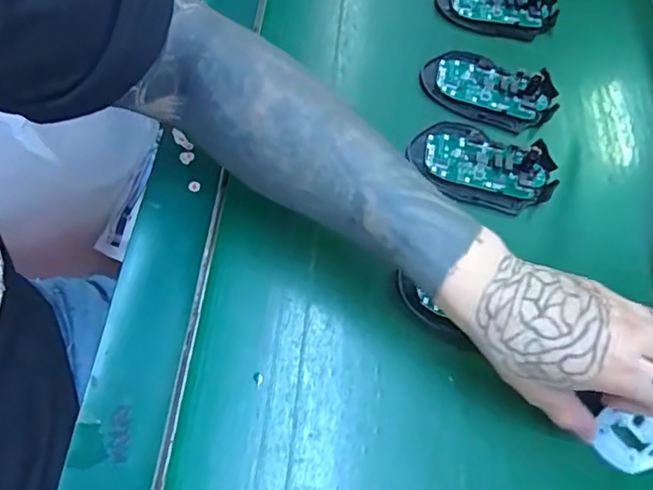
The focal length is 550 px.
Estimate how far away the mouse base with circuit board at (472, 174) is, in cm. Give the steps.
Edge pixels: (405, 153), (558, 184)
Actual span ~ 12.6 cm
Span in the image = sqrt((558 - 405)**2 + (184 - 153)**2) = 156 px
Depth = focal length * actual span / span in the image = 550 * 12.6 / 156 = 44.4 cm
